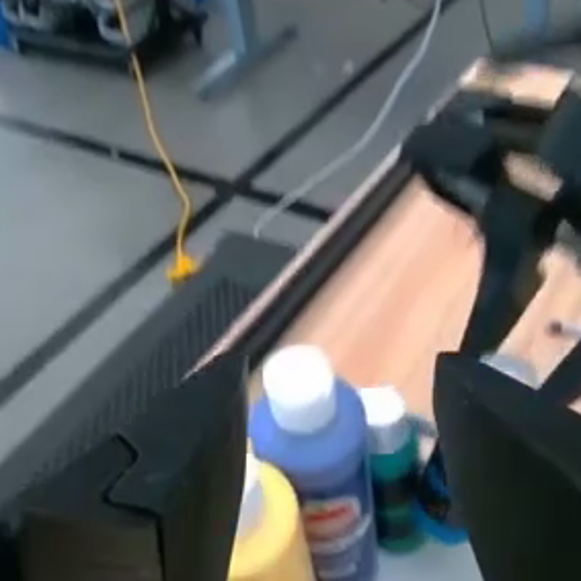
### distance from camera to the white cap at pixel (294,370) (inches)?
10.2

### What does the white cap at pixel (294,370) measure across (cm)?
2.7

